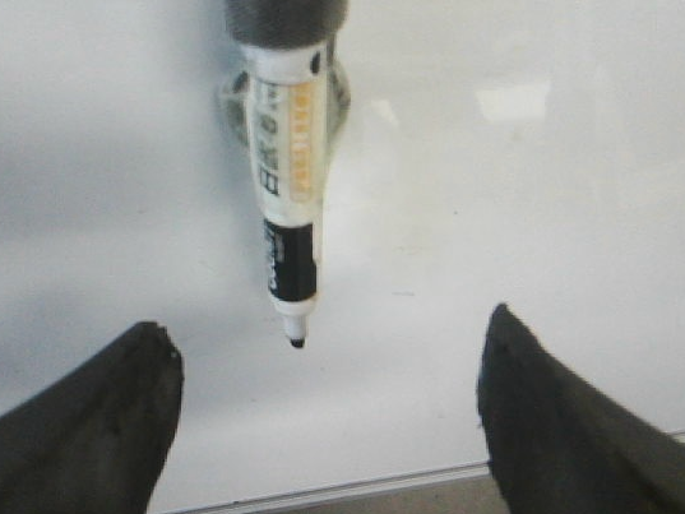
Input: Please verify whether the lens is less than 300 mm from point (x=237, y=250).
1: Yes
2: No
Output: 1
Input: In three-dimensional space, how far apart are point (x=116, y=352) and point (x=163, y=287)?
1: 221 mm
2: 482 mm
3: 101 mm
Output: 3
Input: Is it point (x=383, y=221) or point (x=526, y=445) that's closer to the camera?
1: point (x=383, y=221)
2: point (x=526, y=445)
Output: 2
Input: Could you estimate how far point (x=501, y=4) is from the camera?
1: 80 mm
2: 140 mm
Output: 2
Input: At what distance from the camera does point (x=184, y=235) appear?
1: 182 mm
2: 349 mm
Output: 1
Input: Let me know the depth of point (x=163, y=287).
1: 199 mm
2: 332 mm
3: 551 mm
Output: 1
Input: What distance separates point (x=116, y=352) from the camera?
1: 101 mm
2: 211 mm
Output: 1
